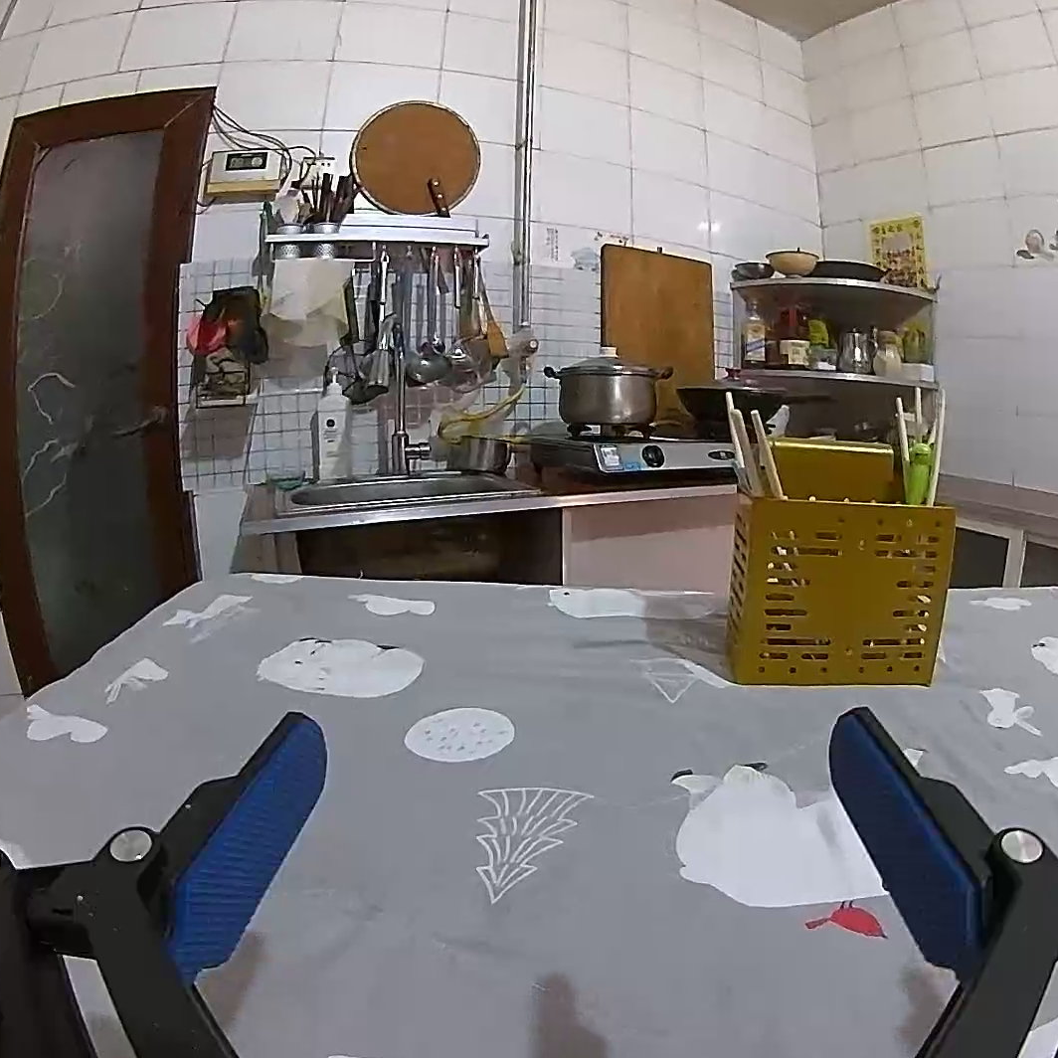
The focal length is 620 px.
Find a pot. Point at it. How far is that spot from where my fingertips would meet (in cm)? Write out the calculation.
Where the fingertips would meet: pixel (572, 706), depth ≈ 13.1 cm
Pot: pixel (604, 390), depth ≈ 144.0 cm
Ahead = object depth − fingertip depth = 144.0 − 13.1 = 130.9 cm
Right of the fingertips ≈ 7.4 cm
Down from the fingertips ≈ -40.7 cm
Straight-line distance = √(ahead² + right² + down²) = √(130.9² + 7.4² + (-40.7)²) = 137.3 cm
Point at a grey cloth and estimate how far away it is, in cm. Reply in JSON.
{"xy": [736, 1036], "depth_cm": 14.3}
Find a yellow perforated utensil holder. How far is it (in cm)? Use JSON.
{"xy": [835, 592], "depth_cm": 38.5}
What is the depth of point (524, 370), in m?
1.682
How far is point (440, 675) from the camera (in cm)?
40.6
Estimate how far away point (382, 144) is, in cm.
137.3
